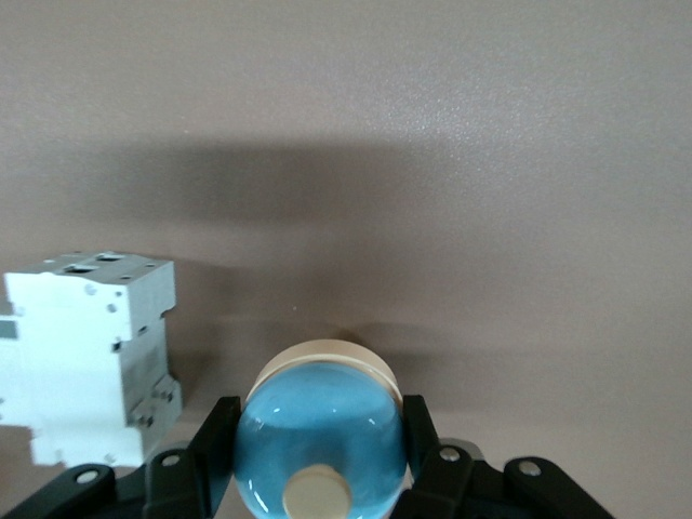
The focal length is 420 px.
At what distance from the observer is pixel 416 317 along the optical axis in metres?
0.174

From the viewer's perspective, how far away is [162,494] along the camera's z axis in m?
0.094

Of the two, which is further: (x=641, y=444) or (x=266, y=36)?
(x=641, y=444)

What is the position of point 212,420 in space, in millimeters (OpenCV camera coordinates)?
(-44, 52, 136)

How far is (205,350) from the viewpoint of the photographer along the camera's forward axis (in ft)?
0.599

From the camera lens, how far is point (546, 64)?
149 millimetres

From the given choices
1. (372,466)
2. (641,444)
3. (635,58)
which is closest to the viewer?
(372,466)

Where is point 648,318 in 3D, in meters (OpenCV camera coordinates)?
(0.123, 0.024, 0.170)

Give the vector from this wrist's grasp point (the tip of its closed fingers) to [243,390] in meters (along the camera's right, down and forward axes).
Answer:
(-0.036, -0.002, 0.023)

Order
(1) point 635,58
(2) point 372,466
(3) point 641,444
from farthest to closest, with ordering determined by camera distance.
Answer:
(3) point 641,444, (1) point 635,58, (2) point 372,466

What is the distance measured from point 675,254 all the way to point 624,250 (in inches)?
0.78

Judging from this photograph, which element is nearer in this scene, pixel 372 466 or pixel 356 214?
pixel 372 466

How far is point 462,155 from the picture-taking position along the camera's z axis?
0.158 m

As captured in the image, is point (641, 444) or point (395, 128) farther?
point (641, 444)

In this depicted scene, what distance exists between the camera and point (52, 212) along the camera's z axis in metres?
0.171

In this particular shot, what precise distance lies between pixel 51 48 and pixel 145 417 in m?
0.145

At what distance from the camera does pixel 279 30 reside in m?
0.151

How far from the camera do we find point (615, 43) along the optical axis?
147 mm

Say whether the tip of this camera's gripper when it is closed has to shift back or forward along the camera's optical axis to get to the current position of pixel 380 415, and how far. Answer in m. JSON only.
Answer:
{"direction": "back", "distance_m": 0.034}

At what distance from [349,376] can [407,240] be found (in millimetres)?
60

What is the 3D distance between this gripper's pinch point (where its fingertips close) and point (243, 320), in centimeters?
5.0

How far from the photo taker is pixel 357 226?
0.545ft

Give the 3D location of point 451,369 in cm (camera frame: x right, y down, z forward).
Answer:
(4.4, 4.6, 18.0)

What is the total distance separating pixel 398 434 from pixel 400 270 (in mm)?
64

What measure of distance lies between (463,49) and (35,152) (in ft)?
0.559

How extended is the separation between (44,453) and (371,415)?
0.426 feet

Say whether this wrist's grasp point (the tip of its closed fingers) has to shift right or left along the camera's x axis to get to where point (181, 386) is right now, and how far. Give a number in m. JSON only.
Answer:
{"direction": "left", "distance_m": 0.065}
